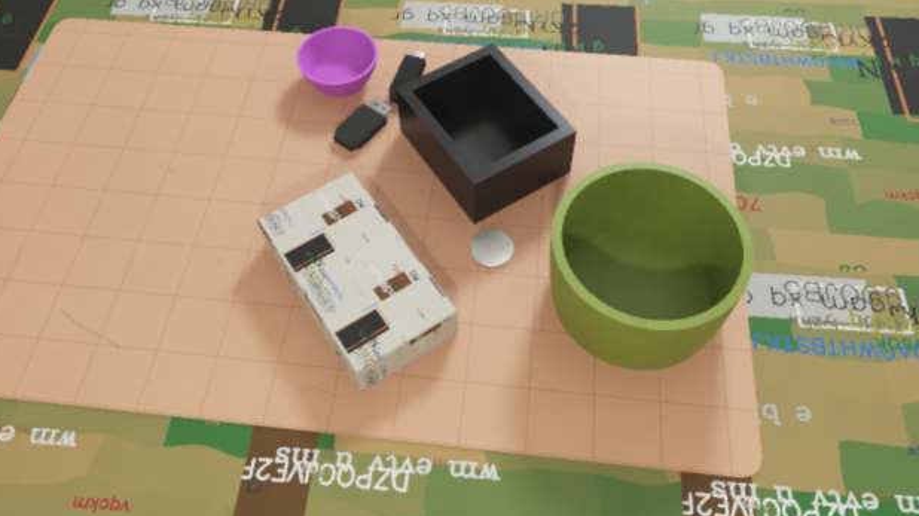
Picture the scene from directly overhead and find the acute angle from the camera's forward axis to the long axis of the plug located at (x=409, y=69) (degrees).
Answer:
18°
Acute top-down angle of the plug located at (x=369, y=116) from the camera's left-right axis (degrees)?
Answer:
53°
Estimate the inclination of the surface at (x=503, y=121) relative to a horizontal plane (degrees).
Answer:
1°
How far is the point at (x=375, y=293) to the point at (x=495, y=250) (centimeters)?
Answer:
8 centimetres
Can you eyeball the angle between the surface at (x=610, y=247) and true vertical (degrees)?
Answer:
90°
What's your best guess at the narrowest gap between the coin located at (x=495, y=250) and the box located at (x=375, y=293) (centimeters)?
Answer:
3 centimetres
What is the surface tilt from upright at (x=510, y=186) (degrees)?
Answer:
0°
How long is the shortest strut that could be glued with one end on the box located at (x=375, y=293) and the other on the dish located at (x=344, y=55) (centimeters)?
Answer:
7 centimetres
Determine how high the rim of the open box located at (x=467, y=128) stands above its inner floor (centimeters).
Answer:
3 centimetres
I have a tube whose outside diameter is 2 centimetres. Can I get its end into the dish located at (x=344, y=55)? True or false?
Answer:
True
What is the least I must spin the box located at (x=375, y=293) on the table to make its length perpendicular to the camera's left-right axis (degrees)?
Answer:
33°
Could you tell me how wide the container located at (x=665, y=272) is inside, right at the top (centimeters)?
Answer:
9 centimetres
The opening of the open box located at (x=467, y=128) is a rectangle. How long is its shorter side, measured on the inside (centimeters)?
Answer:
5 centimetres
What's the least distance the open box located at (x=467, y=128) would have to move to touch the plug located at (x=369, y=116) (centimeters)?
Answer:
1 centimetre
